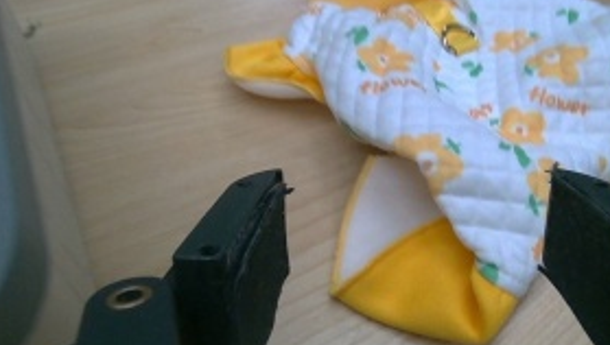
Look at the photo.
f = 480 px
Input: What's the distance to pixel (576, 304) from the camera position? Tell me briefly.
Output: 0.084 m, roughly.
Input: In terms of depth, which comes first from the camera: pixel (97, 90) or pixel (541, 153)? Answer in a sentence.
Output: Pixel (541, 153) is closer to the camera.
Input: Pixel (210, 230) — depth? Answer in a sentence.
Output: It's about 0.079 m away.
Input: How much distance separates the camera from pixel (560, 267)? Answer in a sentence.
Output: The depth is 0.089 m.
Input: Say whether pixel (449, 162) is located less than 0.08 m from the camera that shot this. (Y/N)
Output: N
